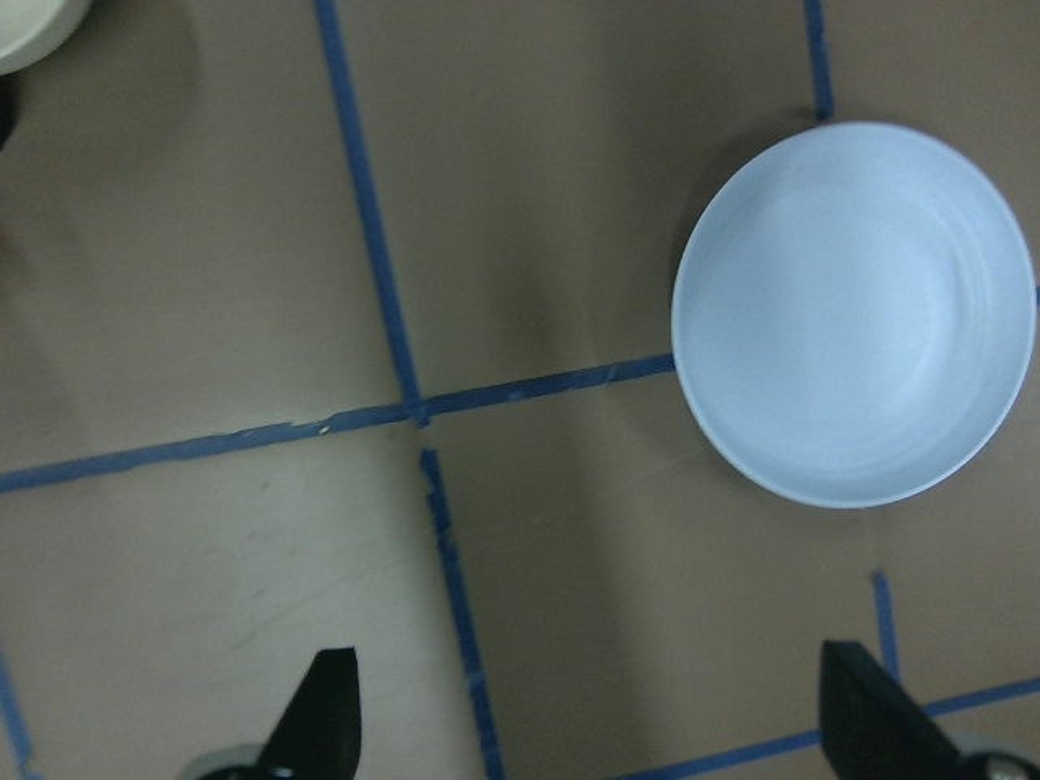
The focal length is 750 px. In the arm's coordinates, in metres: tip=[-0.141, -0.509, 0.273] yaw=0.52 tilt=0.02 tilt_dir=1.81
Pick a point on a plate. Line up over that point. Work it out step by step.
Plate: pixel (853, 304)
Where the gripper would land: (546, 449)
Error right in the picture ~ 0.173 m
Error up in the picture ~ 0.079 m
Picture right, in the arm's axes = (cos(yaw), sin(yaw)) = (cos(0.52), sin(0.52)) = (0.868, 0.497)
Picture up, in the arm's axes = (-sin(yaw), cos(yaw)) = (-0.497, 0.868)
Move = error right * picture right + error up * picture up = 0.173 * (0.868, 0.497) + 0.079 * (-0.497, 0.868) = (0.111, 0.155) m
Target = tip + move = (-0.141, -0.509) + (0.111, 0.155) = (-0.030, -0.354) m
Distance to move = sqrt(0.111**2 + 0.155**2) = 0.191 m
Lined up before moving (within 0.02 m)? 0.191 >= 0.02, so no
